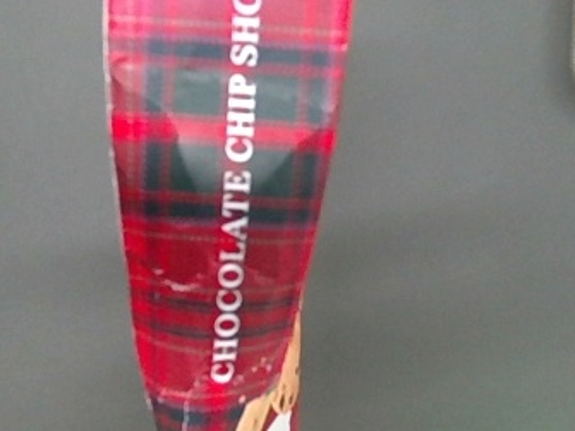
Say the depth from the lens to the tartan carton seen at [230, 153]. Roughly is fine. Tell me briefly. Depth: 0.10 meters.
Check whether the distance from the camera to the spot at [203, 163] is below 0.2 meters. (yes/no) Yes.
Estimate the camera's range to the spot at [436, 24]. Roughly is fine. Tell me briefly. Estimated at 0.35 meters.
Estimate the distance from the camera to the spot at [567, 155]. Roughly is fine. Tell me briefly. The spot at [567, 155] sits about 0.38 meters away.
